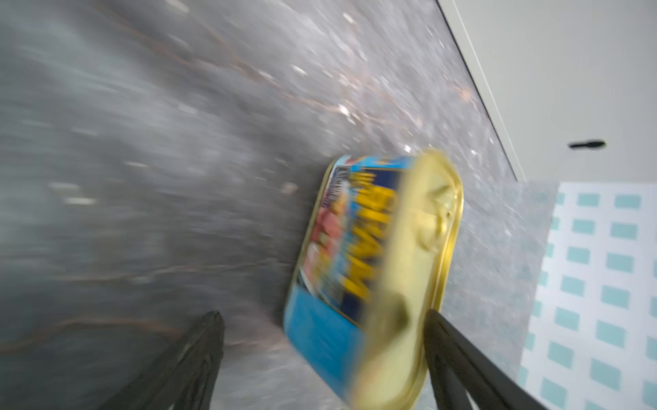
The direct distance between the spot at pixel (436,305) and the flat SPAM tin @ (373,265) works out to 4.0 cm.
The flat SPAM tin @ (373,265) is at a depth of 8.2 cm.
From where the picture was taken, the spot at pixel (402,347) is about 8.4 cm away.
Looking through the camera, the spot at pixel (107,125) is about 7.7 cm away.
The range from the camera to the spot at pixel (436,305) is 9.8 cm.
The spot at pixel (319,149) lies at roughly 12.7 cm from the camera.
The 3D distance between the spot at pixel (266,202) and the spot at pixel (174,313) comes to 5.5 cm.
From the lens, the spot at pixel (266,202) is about 11.1 cm away.
